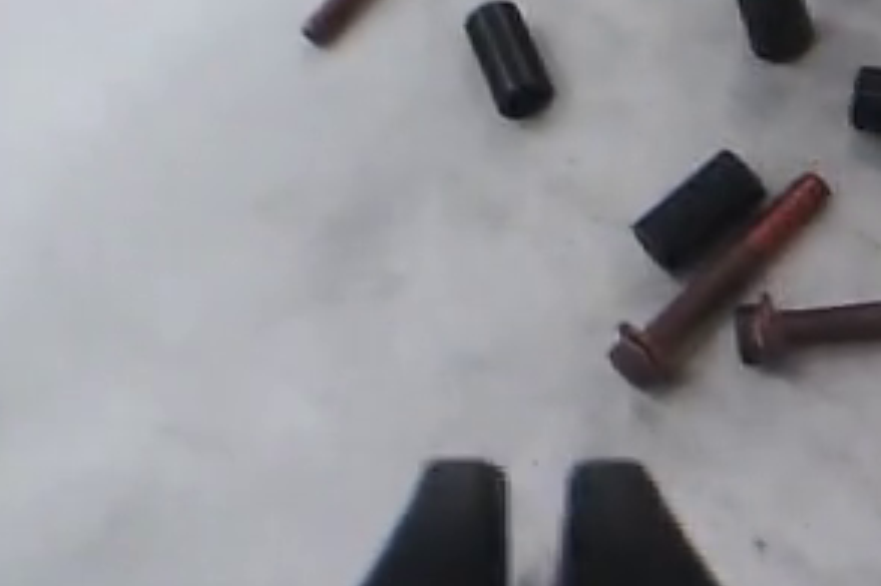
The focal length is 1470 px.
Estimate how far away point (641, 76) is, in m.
0.429
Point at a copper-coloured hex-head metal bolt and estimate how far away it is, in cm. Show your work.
Location: (647, 353)
Opposite edges: (624, 378), (802, 174)
Span in the image = √((802 − 624)² + (378 − 174)²) = 271 px
Physical span ≈ 7.3 cm
Distance from the camera = focal length × physical span / span in the image = 1470 × 7.3 / 271 = 39.6 cm
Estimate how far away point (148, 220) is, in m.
0.459
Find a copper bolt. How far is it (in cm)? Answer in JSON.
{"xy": [768, 332], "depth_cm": 36.5}
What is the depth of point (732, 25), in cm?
42.8
